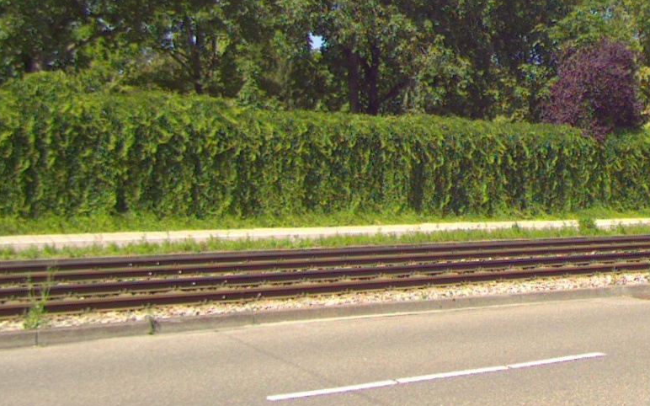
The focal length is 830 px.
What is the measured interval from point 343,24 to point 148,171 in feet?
30.6

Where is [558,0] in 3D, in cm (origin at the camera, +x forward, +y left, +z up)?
(3277, -957, 801)

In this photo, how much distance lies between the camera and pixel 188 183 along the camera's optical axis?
2105 centimetres

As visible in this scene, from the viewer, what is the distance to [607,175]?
26.5 metres

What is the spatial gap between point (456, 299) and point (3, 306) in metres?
4.89

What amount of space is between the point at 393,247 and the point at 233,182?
6.25 metres

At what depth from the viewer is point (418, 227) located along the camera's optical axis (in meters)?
18.2

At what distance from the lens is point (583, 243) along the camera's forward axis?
54.3ft

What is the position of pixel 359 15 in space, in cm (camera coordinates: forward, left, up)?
(2879, -122, 628)

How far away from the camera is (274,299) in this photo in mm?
9492

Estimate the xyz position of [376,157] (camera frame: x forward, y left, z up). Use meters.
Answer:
(23.08, -1.46, 1.21)

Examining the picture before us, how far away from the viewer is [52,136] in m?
19.8

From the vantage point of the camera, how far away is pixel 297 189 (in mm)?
22038

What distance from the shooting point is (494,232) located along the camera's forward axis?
18460 millimetres

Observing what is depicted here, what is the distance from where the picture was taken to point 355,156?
74.8 feet

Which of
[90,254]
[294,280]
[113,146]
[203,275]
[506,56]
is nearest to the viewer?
[294,280]

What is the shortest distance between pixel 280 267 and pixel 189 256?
3057mm

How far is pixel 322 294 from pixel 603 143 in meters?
19.2

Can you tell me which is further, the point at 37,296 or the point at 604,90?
the point at 604,90

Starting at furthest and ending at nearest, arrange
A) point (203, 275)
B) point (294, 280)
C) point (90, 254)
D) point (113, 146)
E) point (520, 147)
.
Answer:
point (520, 147), point (113, 146), point (90, 254), point (203, 275), point (294, 280)

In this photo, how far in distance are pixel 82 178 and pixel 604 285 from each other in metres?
13.3

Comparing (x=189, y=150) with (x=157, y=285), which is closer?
(x=157, y=285)

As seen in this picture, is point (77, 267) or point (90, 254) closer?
point (77, 267)
